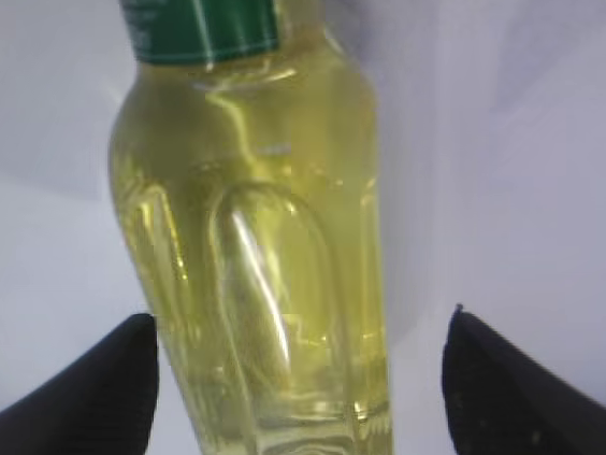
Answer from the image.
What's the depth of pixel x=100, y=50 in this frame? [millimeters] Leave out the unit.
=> 146
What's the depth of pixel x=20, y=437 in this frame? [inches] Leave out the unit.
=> 2.8
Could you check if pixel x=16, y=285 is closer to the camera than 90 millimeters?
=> Nope.
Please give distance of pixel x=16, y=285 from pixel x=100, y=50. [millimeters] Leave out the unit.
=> 95
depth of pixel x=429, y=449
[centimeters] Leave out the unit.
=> 25.5
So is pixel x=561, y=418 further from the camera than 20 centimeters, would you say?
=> Nope.
